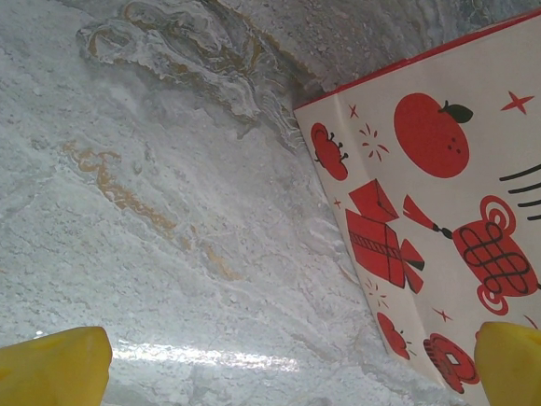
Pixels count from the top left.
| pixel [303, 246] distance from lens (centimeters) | 25 |
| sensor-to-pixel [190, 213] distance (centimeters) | 22 |
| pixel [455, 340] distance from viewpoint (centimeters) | 20 |
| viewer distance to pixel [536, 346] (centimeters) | 7 |
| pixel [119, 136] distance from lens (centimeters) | 20 |
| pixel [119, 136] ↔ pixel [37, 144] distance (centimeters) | 4 |
